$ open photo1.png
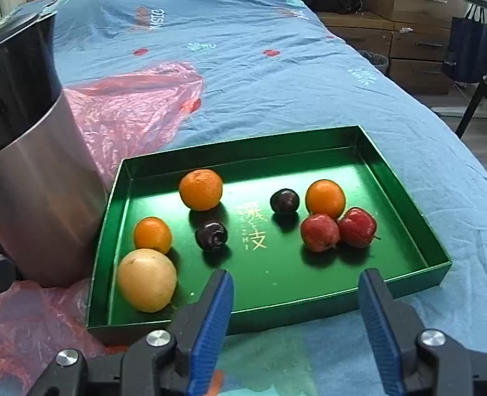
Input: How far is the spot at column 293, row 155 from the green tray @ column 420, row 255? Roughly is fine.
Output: 19cm
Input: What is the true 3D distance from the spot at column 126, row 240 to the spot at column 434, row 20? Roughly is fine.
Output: 177cm
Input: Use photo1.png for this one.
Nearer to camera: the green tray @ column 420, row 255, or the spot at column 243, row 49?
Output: the green tray @ column 420, row 255
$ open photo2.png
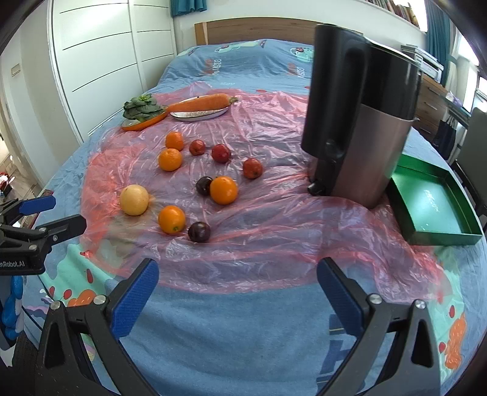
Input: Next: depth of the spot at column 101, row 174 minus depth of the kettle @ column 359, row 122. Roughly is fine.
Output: 16cm
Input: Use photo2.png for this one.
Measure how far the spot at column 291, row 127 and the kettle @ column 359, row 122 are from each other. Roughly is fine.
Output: 22cm
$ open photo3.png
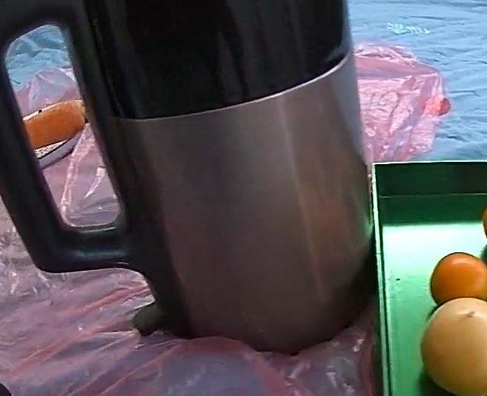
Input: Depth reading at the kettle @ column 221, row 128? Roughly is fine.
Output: 19cm
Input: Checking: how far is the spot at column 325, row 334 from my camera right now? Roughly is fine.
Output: 26cm
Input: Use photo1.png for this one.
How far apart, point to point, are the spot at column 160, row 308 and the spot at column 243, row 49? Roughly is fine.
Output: 67cm
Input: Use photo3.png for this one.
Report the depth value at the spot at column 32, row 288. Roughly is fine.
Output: 36cm
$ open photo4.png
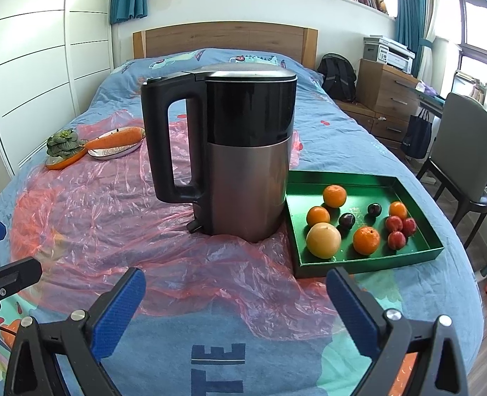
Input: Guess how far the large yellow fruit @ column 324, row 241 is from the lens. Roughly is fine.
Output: 28cm
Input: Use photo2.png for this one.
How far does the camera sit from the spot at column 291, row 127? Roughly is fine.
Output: 37cm
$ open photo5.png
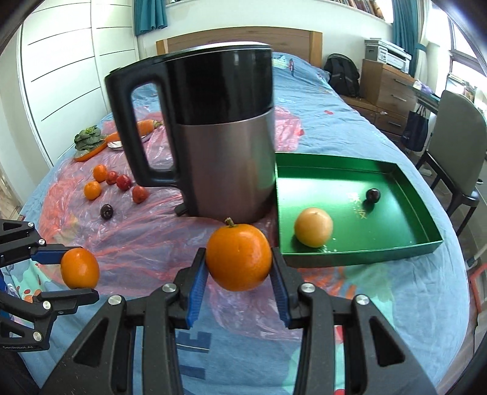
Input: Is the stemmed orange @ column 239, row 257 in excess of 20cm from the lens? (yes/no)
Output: no
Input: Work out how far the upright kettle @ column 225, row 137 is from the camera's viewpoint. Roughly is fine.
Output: 18cm
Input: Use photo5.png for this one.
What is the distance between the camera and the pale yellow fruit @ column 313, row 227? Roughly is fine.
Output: 21cm
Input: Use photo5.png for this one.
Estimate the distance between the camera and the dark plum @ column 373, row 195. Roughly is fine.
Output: 26cm
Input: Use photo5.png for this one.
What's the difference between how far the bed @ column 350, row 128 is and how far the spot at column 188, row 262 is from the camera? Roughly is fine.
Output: 30cm
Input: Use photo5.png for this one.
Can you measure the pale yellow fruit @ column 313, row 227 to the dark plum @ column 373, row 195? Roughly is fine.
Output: 15cm
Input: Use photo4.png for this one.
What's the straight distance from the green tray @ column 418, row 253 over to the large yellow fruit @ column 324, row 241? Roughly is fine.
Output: 18cm
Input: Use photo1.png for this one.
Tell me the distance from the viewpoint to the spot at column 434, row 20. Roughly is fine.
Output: 129cm
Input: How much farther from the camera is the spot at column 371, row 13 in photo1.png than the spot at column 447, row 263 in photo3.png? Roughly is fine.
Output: 119cm
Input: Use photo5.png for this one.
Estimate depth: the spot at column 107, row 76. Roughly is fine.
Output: 11cm
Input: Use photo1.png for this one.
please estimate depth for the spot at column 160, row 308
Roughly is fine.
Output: 24cm
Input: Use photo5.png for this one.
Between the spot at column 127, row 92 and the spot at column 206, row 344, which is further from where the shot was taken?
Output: the spot at column 206, row 344
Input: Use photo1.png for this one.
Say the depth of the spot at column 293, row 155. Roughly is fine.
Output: 39cm
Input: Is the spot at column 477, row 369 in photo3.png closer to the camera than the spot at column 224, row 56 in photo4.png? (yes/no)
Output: yes
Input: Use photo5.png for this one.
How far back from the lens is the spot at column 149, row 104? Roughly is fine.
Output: 87cm
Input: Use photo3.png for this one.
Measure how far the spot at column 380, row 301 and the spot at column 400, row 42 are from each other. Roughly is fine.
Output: 57cm
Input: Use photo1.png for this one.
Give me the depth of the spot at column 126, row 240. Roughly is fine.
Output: 32cm
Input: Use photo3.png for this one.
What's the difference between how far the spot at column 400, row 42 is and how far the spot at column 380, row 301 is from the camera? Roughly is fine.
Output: 45cm
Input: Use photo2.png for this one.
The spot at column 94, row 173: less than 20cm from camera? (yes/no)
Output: no
